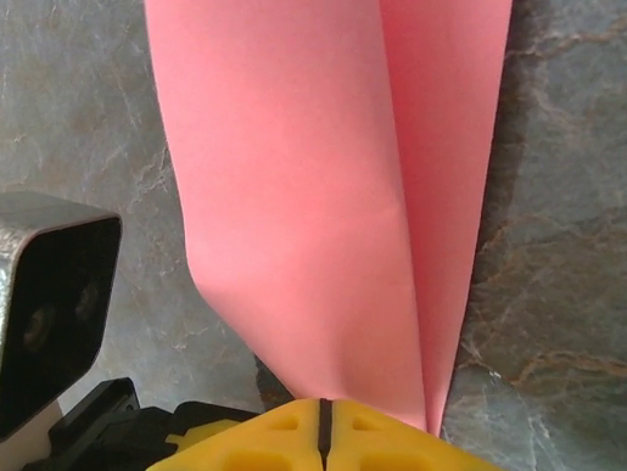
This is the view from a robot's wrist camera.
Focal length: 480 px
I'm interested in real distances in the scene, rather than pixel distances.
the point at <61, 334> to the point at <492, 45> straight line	106 millimeters
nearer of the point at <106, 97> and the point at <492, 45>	the point at <492, 45>
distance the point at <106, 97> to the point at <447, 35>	148 millimeters
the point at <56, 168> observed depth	245 millimeters
